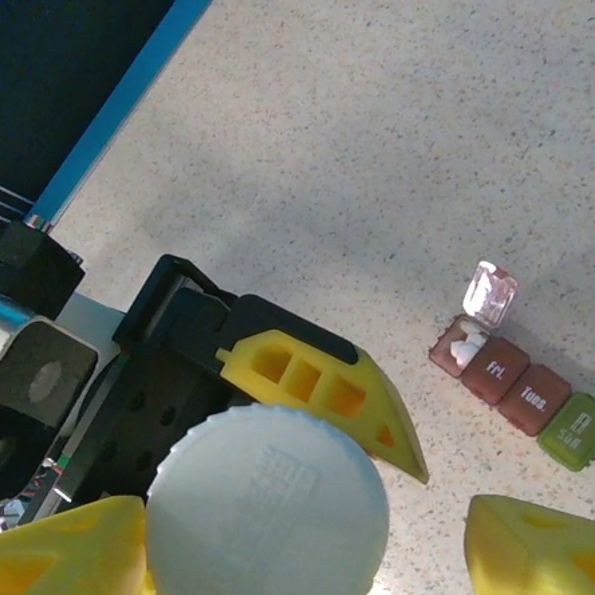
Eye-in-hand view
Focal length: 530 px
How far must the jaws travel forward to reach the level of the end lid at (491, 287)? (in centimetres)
Roughly 23.3 centimetres.
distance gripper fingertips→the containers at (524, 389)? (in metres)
It measures 0.263 metres.
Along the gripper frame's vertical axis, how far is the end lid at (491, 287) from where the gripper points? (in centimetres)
It's 4.9 centimetres down.
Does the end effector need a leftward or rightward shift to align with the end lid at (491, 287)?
It's right for the end lid at (491, 287).
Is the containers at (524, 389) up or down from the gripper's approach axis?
Move the gripper down.
